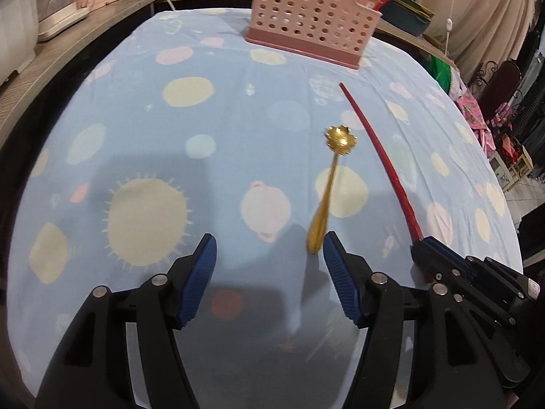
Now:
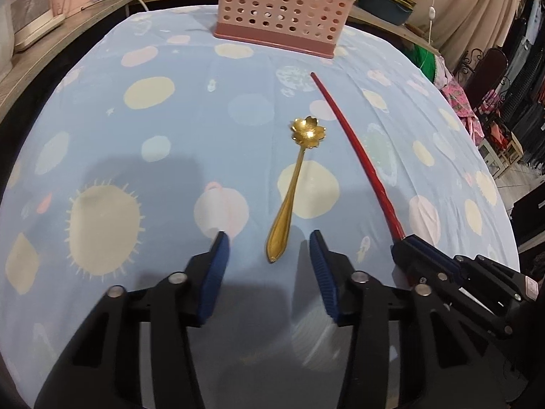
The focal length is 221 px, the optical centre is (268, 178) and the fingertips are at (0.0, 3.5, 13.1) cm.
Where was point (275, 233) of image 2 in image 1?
[314, 230]
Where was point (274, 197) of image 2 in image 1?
[313, 197]
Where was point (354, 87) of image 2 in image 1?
[379, 98]
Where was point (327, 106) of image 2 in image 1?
[356, 116]
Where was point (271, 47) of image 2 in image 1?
[301, 55]
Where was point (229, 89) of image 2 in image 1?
[266, 94]
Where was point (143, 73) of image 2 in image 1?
[180, 72]
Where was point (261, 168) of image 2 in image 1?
[300, 171]
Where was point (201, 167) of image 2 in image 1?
[243, 167]
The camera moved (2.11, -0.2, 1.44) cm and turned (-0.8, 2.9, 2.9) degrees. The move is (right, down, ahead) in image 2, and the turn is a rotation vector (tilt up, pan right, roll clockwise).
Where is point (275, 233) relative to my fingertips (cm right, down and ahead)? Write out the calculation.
Same point in image 1: (314, 230)
Lens distortion: small
With the camera's turn undone = (314, 230) rotated by (0.8, -2.9, -2.9) degrees = (305, 224)
Shift in x = 305 - 275 = 30 px
Pixels from centre = 305 - 268 = 37 px
Depth = (focal length * move right - pixels from centre * move ahead) / shift = (221 * 2.11 - 37 * 1.44) / 30 = (466.31 - 53.28) / 30 = 413.03 / 30 = 13.8 cm
Right of the camera ≈ 0.4 cm
Down from the camera ≈ 3.6 cm
From the fingertips = (right, down, depth) - fingertips = (0.4, 3.6, 13.8) - (0.0, 3.5, 13.1) = (0.4, 0.1, 0.7) cm
Would the fingertips close on that exact spot? maybe
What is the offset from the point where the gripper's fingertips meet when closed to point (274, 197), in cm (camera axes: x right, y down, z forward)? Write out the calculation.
Same point in image 1: (313, 197)
Lens distortion: small
With the camera's turn undone = (313, 197) rotated by (0.8, -2.9, -2.9) degrees = (302, 192)
Shift in x = 302 - 274 = 28 px
Pixels from centre = 302 - 268 = 34 px
Depth = (focal length * move right - pixels from centre * move ahead) / shift = (221 * 2.11 - 34 * 1.44) / 28 = (466.31 - 48.96) / 28 = 417.35 / 28 = 14.9 cm
Right of the camera = (x - centre x) * depth / focal length = (274 - 268) * 14.9 / 221 = 0.4 cm
Down from the camera = (y - centre y) * depth / focal length = (197 - 178) * 14.9 / 221 = 1.3 cm
From the fingertips = (right, down, depth) - fingertips = (0.4, 1.3, 14.9) - (0.0, 3.5, 13.1) = (0.4, -2.2, 1.8) cm
Would the fingertips close on that exact spot? no
